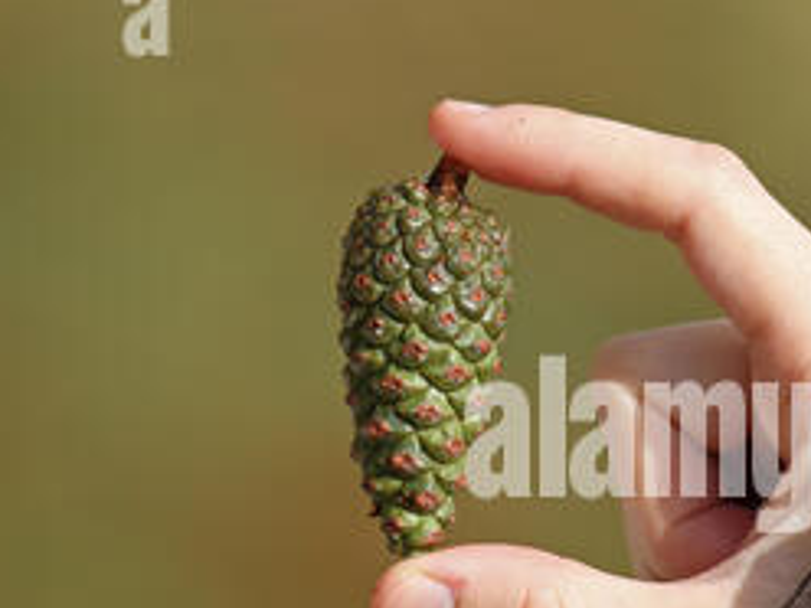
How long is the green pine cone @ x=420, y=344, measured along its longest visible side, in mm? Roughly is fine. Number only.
63
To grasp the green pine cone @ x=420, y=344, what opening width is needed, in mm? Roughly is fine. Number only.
24
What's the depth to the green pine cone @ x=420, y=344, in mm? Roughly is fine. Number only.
371
